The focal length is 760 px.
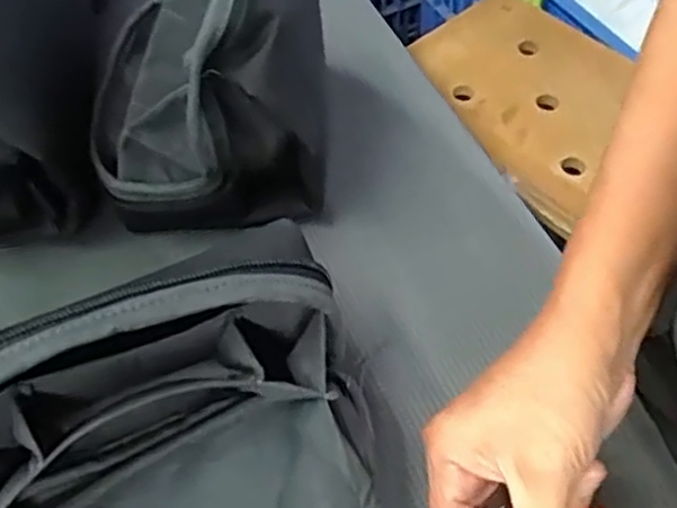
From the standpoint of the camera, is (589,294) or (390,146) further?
(390,146)

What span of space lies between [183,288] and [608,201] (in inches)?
6.69

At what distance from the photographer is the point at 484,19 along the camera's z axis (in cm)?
91.4

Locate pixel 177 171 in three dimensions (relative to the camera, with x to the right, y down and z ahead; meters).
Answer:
(-0.084, -0.043, 0.401)

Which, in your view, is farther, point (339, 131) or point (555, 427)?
point (339, 131)

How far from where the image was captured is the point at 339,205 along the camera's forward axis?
0.449m

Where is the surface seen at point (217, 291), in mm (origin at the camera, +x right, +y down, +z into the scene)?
(-43, 13, 272)

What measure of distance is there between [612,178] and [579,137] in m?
0.518

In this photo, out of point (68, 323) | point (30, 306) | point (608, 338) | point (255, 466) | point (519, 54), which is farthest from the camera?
point (519, 54)

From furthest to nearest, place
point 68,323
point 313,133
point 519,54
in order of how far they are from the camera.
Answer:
point 519,54 → point 313,133 → point 68,323

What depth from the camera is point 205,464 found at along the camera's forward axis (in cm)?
33.4

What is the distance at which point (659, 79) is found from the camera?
0.306 meters

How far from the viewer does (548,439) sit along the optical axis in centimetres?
27.1

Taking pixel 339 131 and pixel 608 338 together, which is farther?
pixel 339 131

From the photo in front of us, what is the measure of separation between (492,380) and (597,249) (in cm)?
6.6

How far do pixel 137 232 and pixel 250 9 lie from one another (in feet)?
0.510

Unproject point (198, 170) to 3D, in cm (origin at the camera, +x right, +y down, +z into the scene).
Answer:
(-7.2, -4.3, 39.6)

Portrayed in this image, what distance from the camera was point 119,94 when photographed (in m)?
0.459

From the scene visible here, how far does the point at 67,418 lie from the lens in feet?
1.005

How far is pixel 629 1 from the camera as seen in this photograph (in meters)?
1.418

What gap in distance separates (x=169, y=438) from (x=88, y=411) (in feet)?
0.112

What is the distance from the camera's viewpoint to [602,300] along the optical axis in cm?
29.1

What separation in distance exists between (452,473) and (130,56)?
1.064 feet
